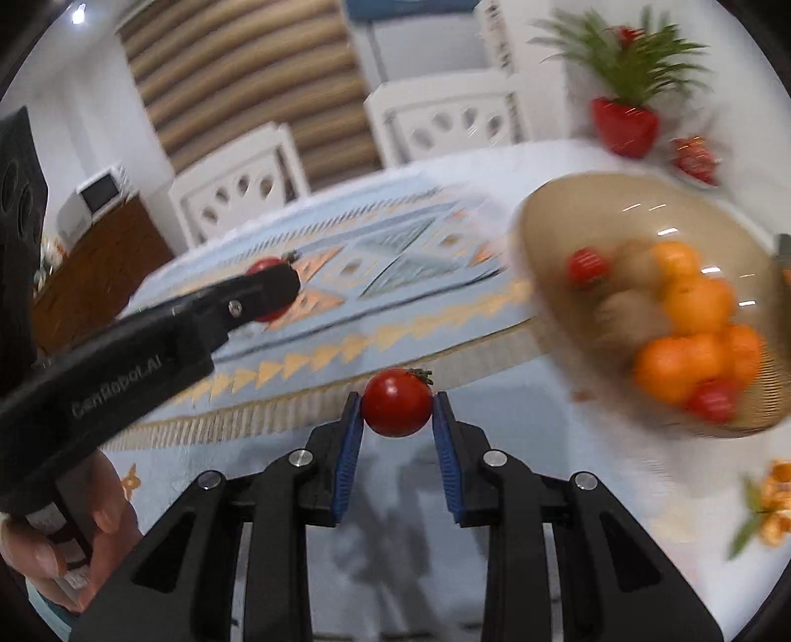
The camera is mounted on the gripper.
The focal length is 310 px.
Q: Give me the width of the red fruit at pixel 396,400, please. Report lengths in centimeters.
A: Close to 2.7 cm.
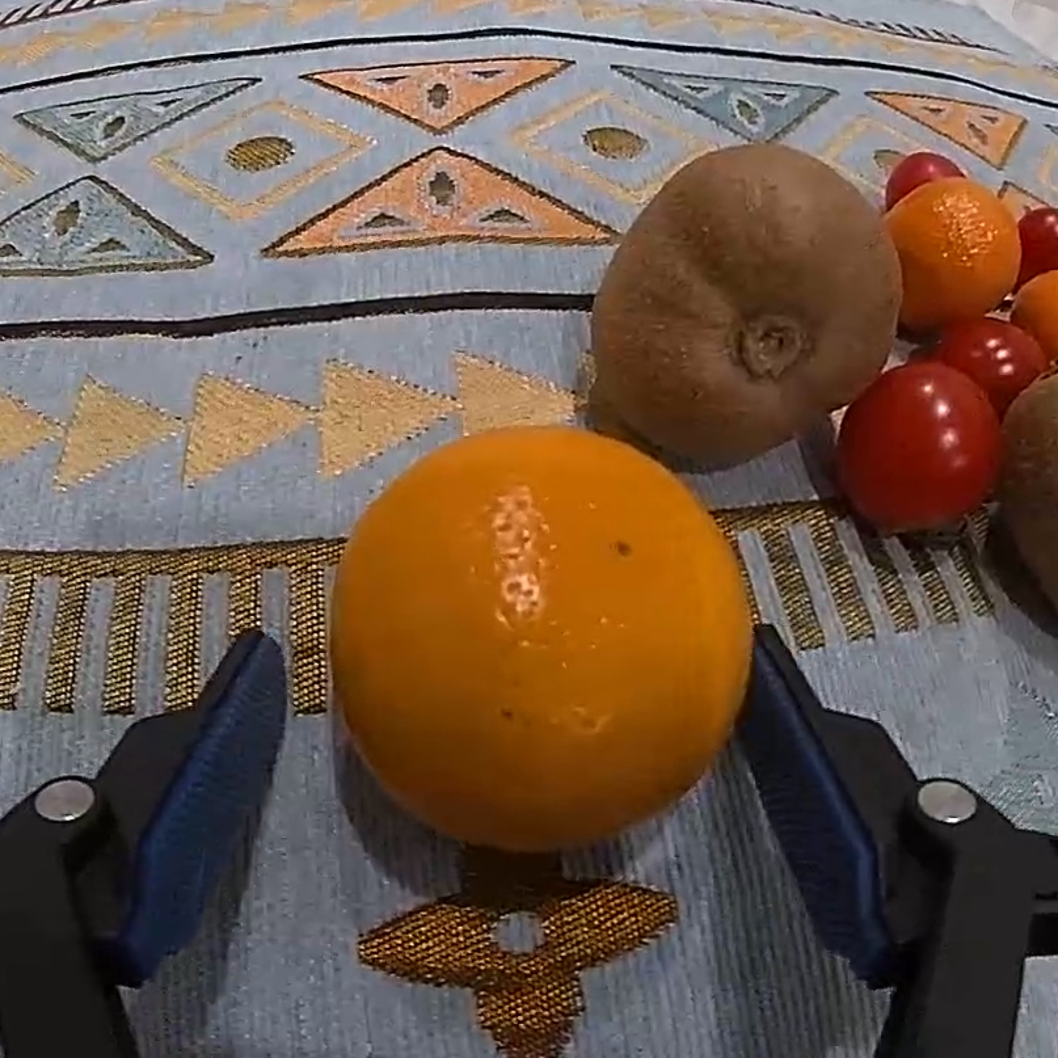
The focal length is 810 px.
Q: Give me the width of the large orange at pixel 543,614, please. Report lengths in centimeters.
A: Close to 5.0 cm.
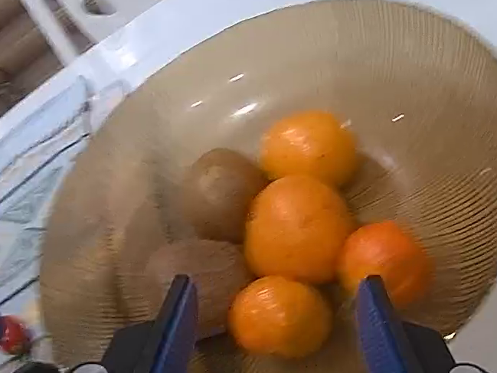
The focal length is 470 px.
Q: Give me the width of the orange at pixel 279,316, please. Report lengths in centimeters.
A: Close to 4.7 cm.
